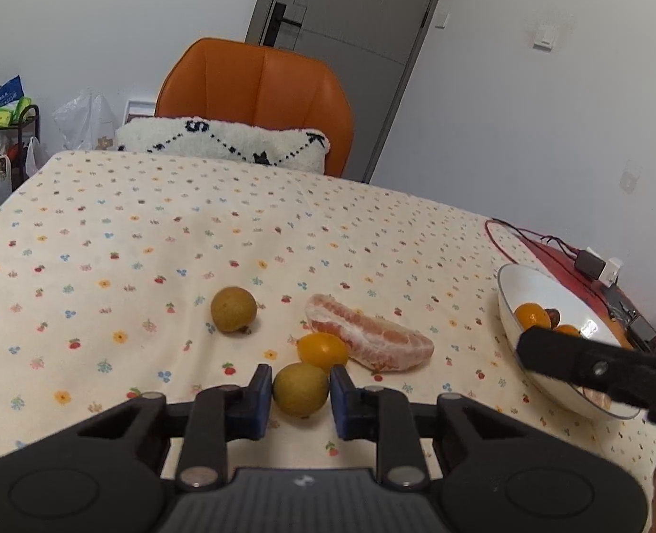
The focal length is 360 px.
The yellow-green round fruit located at (300, 396) and the pomelo segment located at (367, 338): how much farther off is the second one? Use centimeters. Answer in JSON. Answer: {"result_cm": 6.7}
Depth reading at the tablecloth located at (117, 238)? Use centimeters. Answer in JSON. Answer: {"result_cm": 23.2}
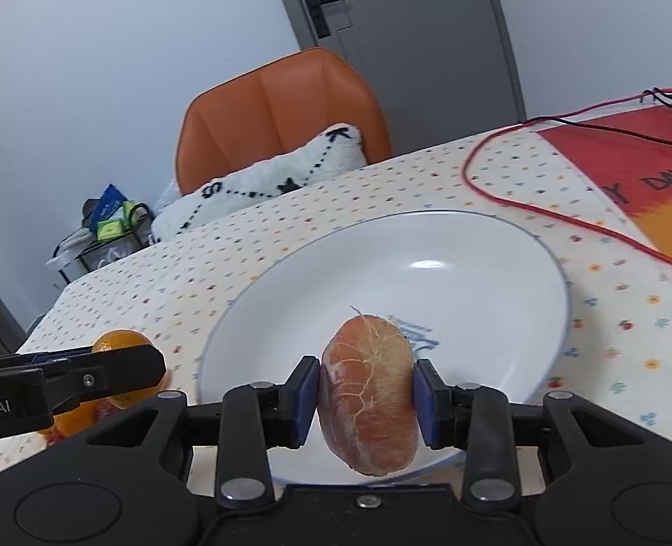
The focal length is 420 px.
The peeled pomelo wedge located at (369, 396) and the plate located at (300, 299): how much farther off is the second one? Use centimeters. Answer in JSON. Answer: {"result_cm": 18.0}
Depth reading at the surface at (443, 84)? Use centimeters. Answer in JSON. Answer: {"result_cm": 170.6}
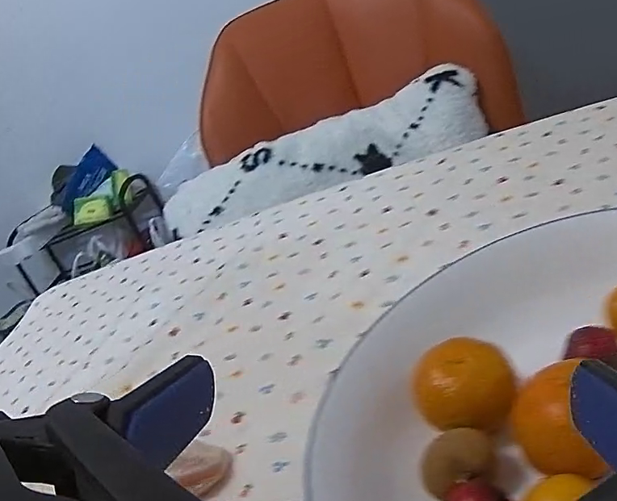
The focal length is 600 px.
The surface at (416, 99) and the surface at (104, 41): how much farther off is the second one? Use centimeters. Answer in JSON. Answer: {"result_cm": 110.6}
Depth reading at the surface at (5, 22)? Use centimeters. Answer in JSON. Answer: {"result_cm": 193.5}
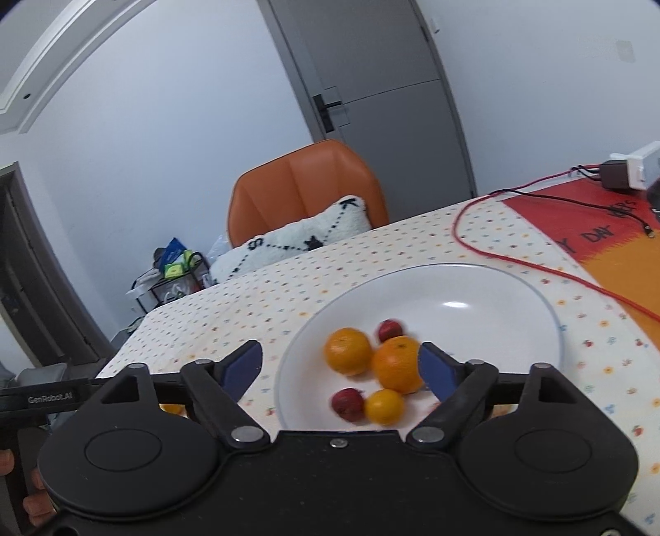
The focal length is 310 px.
The surface at (348, 492) and the surface at (201, 313): how much farther off is the second one? Use centimeters. Answer in JSON. Answer: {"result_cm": 43.9}
Depth reading at the white plate located at (495, 289)? Use centimeters. Answer in JSON. Answer: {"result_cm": 23.3}
